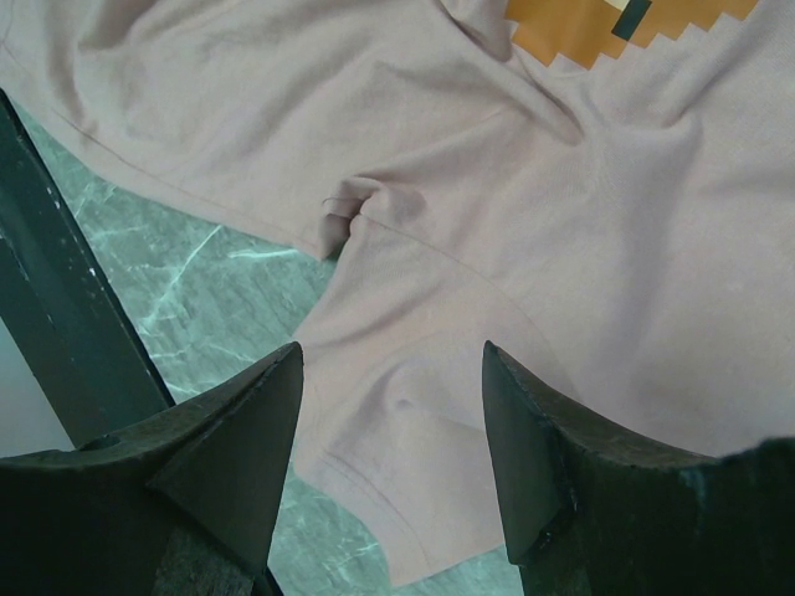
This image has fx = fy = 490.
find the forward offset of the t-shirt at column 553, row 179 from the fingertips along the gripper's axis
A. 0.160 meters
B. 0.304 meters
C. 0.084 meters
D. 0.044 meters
C

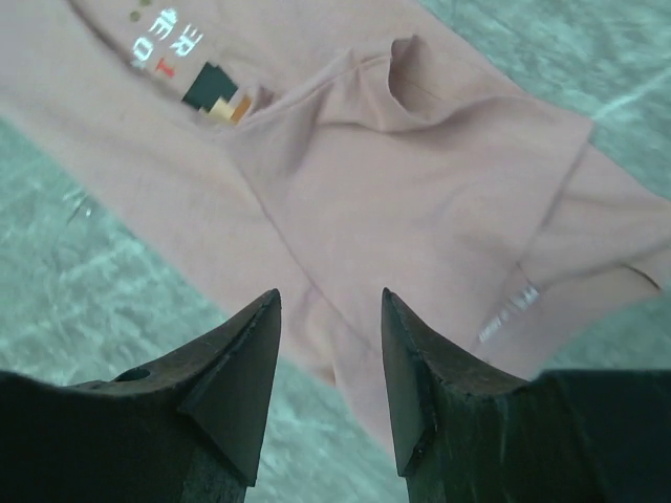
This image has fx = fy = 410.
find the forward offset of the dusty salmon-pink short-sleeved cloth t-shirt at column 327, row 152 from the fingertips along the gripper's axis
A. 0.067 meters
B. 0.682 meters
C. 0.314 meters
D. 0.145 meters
D

